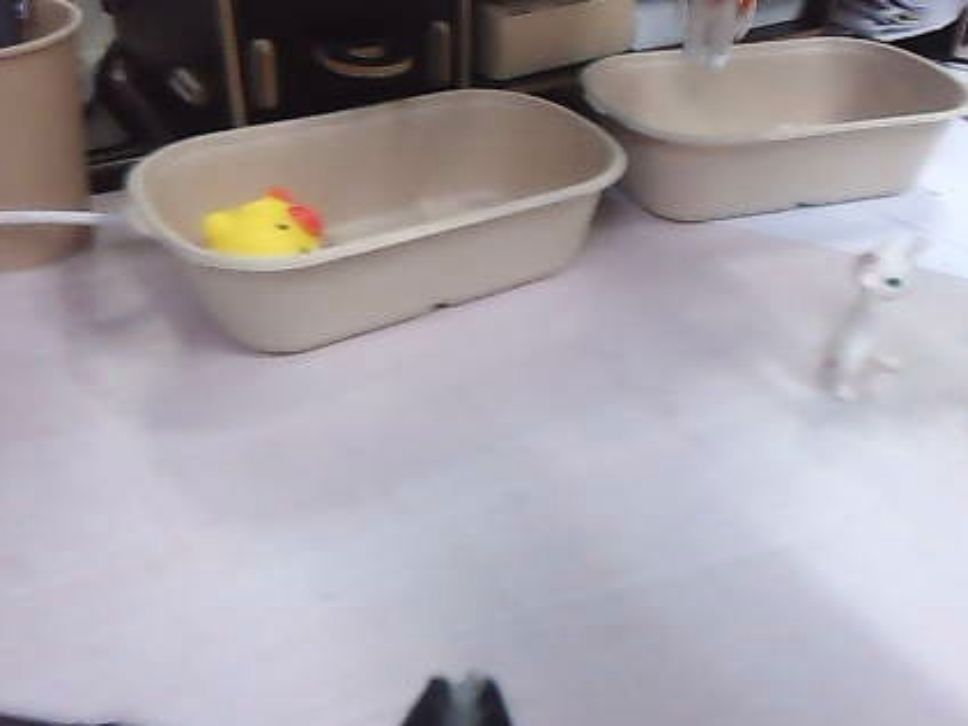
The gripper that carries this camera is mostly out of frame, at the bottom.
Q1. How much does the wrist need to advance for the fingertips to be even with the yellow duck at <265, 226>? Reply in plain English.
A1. Something like 27.4 cm.

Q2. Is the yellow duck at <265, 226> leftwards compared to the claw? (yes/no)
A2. yes

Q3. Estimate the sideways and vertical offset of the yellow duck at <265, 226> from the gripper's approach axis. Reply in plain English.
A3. Move 10.2 cm to the left and 8.0 cm down.

